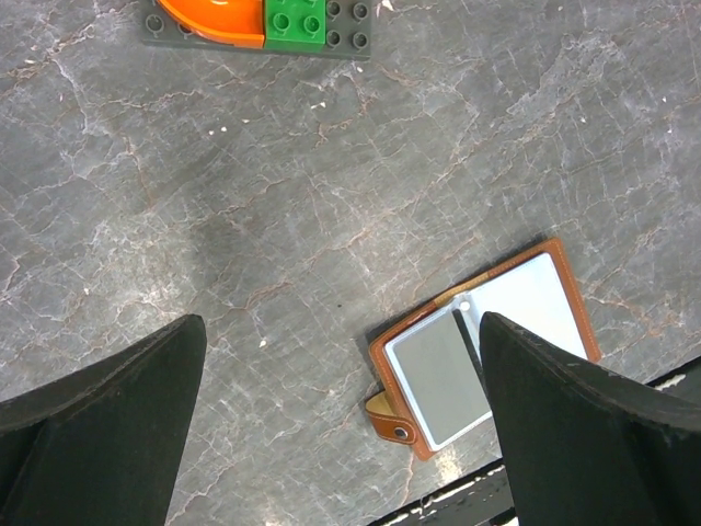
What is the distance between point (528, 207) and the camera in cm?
33.4

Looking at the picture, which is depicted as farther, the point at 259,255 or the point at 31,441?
the point at 259,255

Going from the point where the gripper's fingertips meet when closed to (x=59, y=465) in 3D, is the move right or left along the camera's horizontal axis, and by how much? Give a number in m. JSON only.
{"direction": "left", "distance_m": 0.042}

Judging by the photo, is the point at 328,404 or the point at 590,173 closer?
the point at 328,404

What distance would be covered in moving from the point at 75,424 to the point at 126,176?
218 mm

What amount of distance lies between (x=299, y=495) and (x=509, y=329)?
0.258 meters

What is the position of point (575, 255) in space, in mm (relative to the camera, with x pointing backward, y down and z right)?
(-352, -5, 167)

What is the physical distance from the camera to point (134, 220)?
27.0cm

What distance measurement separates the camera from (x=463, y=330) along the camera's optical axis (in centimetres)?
32.4

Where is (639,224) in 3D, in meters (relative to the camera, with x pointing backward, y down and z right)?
(-0.362, -0.030, 0.221)

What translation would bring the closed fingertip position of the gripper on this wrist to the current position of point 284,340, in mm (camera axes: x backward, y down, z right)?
(-155, 30, -40)

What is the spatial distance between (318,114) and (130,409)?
22.6 cm

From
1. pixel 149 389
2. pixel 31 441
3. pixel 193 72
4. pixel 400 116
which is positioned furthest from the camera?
pixel 400 116

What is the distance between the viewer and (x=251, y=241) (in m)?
0.289

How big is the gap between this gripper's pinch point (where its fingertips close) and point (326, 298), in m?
0.158

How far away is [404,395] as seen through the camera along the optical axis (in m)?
0.319

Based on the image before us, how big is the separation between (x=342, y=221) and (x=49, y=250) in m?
0.168

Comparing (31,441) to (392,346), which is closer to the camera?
(31,441)

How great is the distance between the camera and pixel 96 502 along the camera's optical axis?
0.083 m

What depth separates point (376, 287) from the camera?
31.5 centimetres

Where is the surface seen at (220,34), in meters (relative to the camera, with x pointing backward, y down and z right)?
(-0.242, -0.118, -0.067)

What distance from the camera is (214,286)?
287 millimetres

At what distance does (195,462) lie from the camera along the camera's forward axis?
11.89 inches

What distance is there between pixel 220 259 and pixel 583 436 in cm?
23.6

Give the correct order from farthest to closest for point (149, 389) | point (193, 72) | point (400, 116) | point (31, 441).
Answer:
1. point (400, 116)
2. point (193, 72)
3. point (149, 389)
4. point (31, 441)

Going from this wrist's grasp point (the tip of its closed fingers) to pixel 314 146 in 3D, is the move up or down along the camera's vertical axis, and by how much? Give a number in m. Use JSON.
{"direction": "up", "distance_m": 0.090}

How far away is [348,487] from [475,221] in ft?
0.677
